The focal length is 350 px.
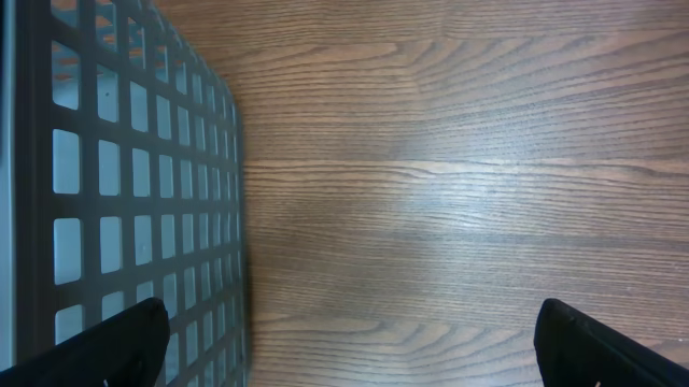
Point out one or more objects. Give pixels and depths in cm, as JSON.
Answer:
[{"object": "basket", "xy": [108, 161], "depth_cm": 16.4}]

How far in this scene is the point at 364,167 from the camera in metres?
0.360

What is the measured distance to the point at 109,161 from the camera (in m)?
0.165

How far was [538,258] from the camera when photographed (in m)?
0.332

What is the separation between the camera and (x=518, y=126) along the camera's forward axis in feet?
1.109

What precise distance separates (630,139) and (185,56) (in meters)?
0.391

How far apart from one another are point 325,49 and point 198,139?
17.7 centimetres

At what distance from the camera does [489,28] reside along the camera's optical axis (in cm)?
34.5

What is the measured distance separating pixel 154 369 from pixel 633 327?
39.7cm

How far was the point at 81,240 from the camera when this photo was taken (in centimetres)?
14.5

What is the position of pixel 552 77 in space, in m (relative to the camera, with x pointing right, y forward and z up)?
(0.200, 0.335, 0.113)

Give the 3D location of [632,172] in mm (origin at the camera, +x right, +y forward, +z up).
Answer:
(267, 322, 21)

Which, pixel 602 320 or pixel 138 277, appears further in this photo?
pixel 602 320

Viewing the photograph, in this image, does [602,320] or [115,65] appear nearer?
[115,65]

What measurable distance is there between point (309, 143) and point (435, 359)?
25.3 cm

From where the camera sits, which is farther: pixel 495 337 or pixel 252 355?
pixel 252 355

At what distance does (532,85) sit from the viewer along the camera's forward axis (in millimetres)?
337

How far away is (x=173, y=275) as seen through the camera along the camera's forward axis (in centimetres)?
21.8
